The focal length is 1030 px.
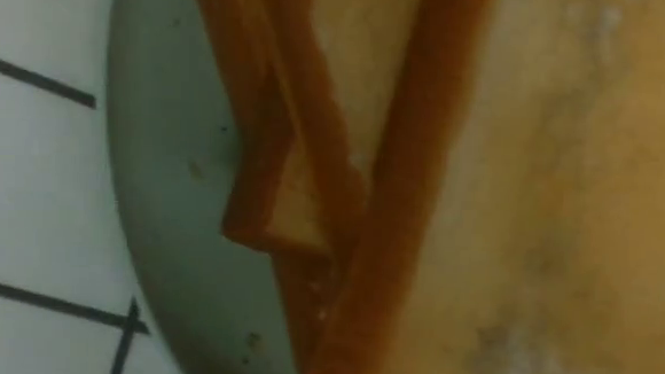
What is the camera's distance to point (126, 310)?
0.661 feet

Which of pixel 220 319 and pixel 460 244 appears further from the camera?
pixel 220 319

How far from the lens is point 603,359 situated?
177mm

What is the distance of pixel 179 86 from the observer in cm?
20.3

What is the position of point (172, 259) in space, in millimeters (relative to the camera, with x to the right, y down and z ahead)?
(-31, 14, 200)

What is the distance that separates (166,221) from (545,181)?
0.242 ft

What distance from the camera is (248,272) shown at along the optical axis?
0.697ft

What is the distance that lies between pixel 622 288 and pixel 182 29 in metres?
0.094

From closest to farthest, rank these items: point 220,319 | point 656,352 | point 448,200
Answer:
point 448,200, point 656,352, point 220,319

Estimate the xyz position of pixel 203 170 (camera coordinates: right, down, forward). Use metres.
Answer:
(-0.026, -0.003, 0.206)

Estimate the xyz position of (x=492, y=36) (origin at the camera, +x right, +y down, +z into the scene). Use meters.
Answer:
(0.024, -0.022, 0.162)

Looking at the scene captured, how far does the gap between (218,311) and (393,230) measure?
6.2 cm

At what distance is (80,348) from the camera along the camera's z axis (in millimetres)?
196

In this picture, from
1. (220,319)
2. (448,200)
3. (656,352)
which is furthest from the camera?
(220,319)

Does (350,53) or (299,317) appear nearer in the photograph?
(350,53)

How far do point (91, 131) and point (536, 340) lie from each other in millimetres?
90

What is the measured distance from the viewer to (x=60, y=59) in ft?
0.628

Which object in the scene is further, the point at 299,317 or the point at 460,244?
the point at 299,317

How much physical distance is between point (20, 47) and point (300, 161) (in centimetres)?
5.5

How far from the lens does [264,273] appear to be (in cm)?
21.5

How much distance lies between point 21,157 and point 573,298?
0.101 meters

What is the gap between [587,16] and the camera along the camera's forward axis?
17.1 centimetres

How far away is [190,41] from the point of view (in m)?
0.204
